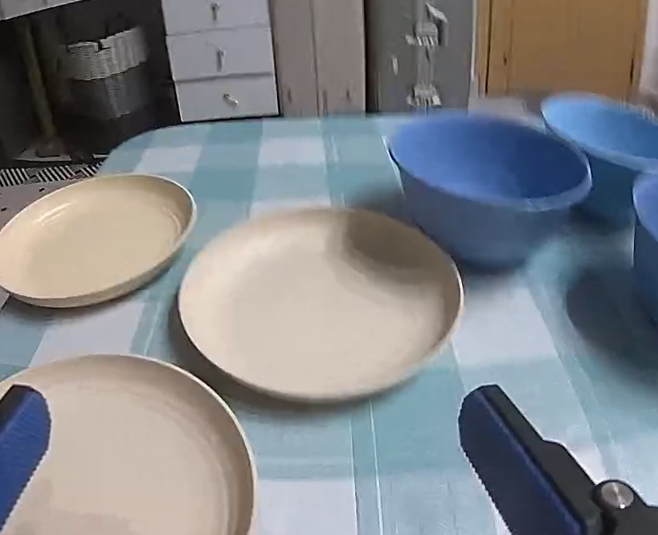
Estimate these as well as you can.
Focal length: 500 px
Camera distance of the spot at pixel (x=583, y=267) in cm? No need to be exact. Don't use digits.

Forty centimetres.

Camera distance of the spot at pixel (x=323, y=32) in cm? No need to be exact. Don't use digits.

One hundred forty-five centimetres.

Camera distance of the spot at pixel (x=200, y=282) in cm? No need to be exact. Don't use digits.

Thirty-six centimetres.

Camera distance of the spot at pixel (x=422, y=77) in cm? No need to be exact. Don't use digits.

One hundred fifty-four centimetres.

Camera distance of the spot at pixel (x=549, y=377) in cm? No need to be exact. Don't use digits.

Thirty-one centimetres.

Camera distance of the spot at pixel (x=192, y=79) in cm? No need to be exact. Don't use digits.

One hundred fifty-two centimetres.

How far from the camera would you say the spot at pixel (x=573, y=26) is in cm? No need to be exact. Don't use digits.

One hundred ninety centimetres.

